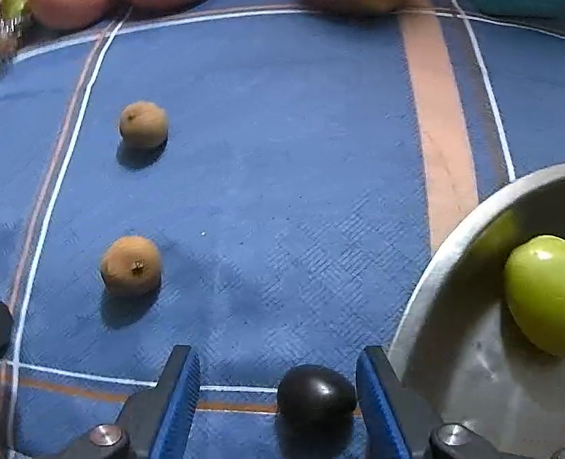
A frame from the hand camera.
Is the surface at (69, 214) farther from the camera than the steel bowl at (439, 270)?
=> yes
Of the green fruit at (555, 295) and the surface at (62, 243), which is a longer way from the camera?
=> The surface at (62, 243) is the more distant one.
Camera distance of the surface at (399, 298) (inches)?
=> It's 6.6 in away.
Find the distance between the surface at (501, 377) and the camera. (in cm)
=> It's about 14.9 cm away.
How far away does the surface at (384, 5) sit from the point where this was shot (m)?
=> 0.225 m, roughly.
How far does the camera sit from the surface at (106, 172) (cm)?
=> 21.0 cm.
